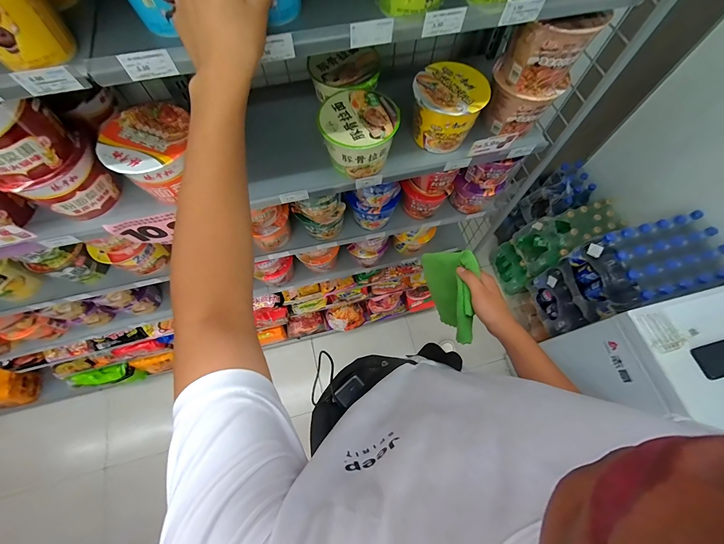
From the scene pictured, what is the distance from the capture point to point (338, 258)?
3.368 feet

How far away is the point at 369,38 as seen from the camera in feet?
1.260

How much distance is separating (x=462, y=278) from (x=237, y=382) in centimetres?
40.3

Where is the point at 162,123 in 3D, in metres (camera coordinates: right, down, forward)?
(-0.327, -0.242, 0.510)

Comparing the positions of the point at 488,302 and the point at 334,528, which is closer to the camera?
the point at 334,528

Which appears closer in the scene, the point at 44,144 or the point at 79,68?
the point at 79,68

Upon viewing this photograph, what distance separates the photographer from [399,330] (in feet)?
5.359

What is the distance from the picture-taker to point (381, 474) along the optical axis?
0.725ft

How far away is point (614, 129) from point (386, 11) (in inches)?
69.42

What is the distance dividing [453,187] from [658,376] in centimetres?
70.7

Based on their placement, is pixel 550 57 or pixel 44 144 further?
pixel 550 57

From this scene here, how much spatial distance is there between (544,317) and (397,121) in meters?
1.201

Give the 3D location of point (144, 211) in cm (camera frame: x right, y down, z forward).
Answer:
(-42.3, -11.7, 60.6)

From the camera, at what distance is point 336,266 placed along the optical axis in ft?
3.450

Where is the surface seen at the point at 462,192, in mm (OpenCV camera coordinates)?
(259, -204, 802)

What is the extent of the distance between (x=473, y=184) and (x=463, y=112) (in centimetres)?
27.9

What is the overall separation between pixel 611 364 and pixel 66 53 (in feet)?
4.317

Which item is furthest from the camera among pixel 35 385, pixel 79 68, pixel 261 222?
pixel 35 385

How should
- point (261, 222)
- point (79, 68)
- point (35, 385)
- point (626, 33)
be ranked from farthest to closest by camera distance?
point (35, 385) → point (261, 222) → point (626, 33) → point (79, 68)

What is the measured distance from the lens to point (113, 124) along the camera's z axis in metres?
0.501

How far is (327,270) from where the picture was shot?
1.050 meters

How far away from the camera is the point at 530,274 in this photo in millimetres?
1491

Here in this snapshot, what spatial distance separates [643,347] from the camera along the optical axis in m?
0.815
